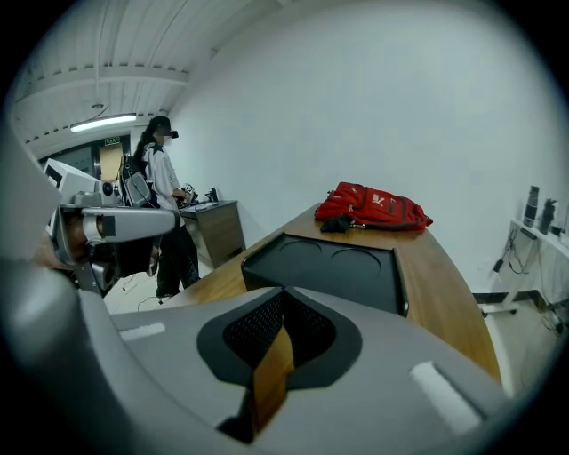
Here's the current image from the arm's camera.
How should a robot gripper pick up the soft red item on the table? Pinch a fold of its fabric or a strap firmly and lift slowly, since it may sag or shift.
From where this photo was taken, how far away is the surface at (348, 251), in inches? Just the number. 9.1
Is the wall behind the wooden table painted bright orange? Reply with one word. No
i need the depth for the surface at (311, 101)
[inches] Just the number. 27.6
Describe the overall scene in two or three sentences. A gripper with dark ridged fingers points toward a wooden table that holds a black tray and a red fabric bag. On the left, a person wearing a headset and a backpack stands near a desk. The room has pale walls and a lit ceiling light, and there is a white table with dark items on the right.
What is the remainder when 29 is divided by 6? The remainder is 5
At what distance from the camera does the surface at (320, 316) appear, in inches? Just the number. 2.7
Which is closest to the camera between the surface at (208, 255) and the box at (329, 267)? box at (329, 267)
